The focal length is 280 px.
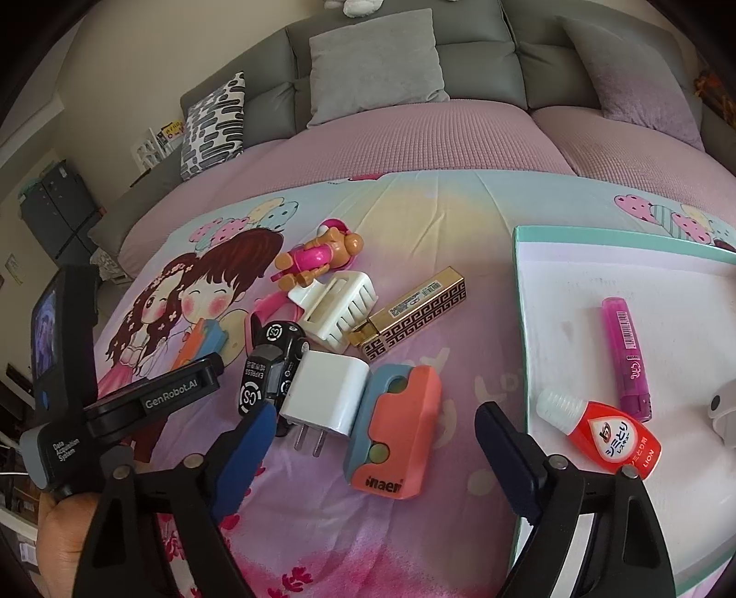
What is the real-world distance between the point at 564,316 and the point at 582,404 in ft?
0.218

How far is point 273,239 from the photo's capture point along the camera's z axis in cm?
29.5

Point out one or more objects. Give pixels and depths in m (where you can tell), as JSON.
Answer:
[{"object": "white charger", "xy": [327, 396], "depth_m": 0.146}, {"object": "white tray", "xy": [690, 368]}, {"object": "toy car", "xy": [272, 368], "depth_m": 0.155}, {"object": "red bottle", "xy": [607, 433]}, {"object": "pink lighter", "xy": [626, 354]}, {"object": "gold box", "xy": [414, 313], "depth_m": 0.171}]

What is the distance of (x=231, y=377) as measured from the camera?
0.202m

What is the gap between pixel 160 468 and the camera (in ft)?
0.533

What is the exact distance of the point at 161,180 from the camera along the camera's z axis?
97.8cm

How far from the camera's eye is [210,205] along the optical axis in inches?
21.37

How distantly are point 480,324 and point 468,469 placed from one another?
0.292 ft

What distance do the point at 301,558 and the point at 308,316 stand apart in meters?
0.153

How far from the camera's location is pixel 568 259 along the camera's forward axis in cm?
16.7

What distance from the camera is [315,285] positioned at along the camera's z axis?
0.194 m

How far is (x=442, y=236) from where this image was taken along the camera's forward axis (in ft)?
0.734

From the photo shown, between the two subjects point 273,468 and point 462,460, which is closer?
point 462,460

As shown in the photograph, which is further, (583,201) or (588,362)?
(583,201)

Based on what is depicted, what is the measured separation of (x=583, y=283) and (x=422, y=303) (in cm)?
11.9

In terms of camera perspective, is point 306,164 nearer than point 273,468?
No

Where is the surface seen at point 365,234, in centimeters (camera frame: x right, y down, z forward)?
(-0.8, -8.4, 25.3)

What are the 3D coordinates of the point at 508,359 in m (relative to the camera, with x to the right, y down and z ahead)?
(0.079, 0.020, 0.151)
